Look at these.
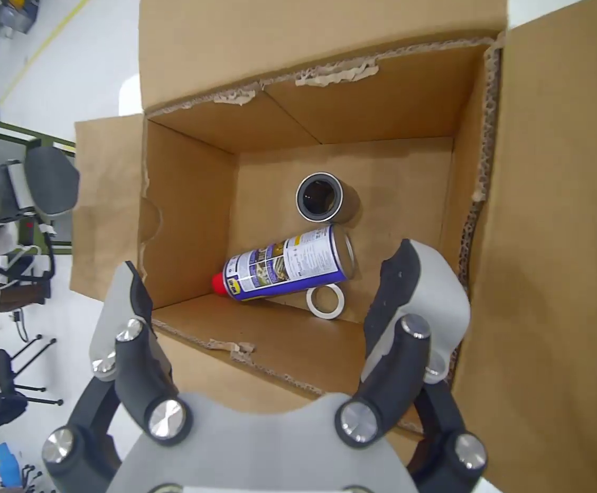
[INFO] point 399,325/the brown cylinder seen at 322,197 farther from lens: The brown cylinder seen at 322,197.
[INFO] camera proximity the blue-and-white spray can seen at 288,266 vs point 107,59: The blue-and-white spray can seen at 288,266.
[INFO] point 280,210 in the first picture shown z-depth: 363 mm.
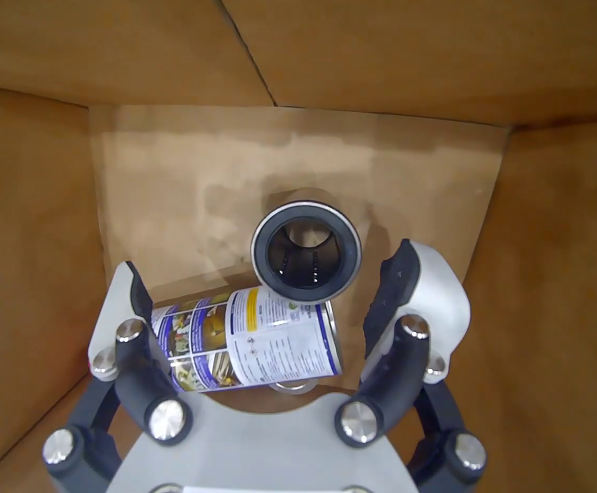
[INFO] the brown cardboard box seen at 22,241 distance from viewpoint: 139 mm.
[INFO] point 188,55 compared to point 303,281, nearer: Point 188,55.
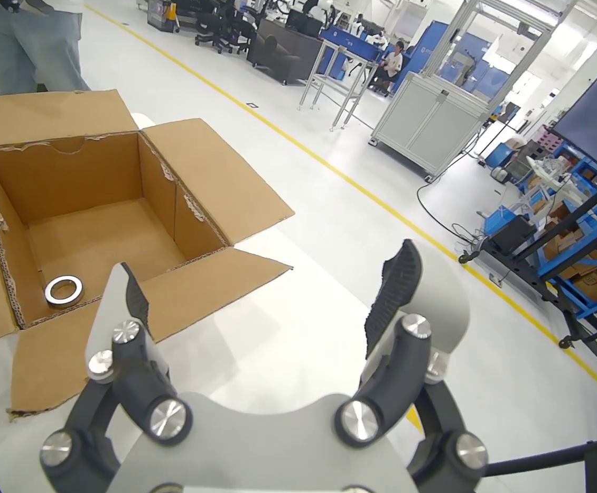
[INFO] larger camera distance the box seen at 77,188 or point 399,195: Point 399,195.
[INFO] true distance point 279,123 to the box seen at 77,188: 2606 mm.
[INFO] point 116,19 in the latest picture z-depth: 3410 mm.
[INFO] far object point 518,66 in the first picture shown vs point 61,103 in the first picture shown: Point 61,103 in the first picture shown.
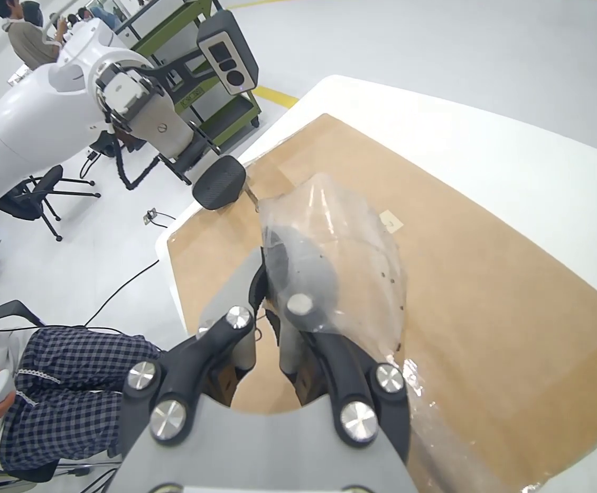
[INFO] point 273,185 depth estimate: 264 mm.
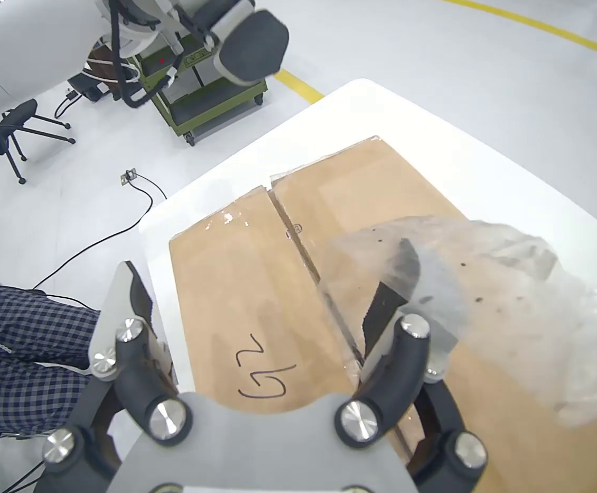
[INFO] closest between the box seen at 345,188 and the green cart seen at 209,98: The box.
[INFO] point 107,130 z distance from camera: 1963 mm.
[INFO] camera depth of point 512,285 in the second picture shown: 144 mm.
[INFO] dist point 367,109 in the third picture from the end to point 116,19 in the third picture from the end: 4220 mm.
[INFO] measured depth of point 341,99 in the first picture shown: 209 mm.
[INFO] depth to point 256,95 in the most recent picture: 1557 mm.
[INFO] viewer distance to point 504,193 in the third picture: 4126 mm.
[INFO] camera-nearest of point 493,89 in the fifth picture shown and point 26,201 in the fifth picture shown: Point 493,89 in the fifth picture shown.
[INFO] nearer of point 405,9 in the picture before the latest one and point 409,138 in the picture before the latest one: Point 409,138 in the picture before the latest one.
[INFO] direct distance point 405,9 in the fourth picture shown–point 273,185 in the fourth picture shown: 2488 mm.
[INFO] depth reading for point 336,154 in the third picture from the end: 2665 mm.
